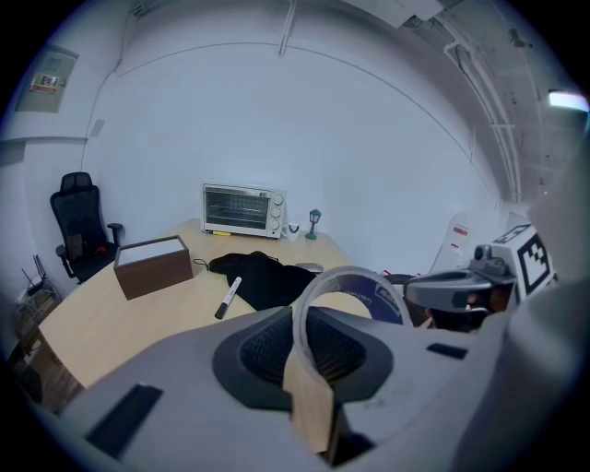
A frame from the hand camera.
### The surface at <238, 314> or the surface at <224, 129>, which one's closer? Reply in plain English.
Closer: the surface at <238, 314>

### how far away is the surface at <224, 129> from the surface at <255, 144>
Roughly is fine. Reply in plain English.
roughly 0.24 metres

### Which is closer to the camera if you compare the surface at <212, 258> and the surface at <335, 254>? Reply in plain English.
The surface at <212, 258> is closer to the camera.

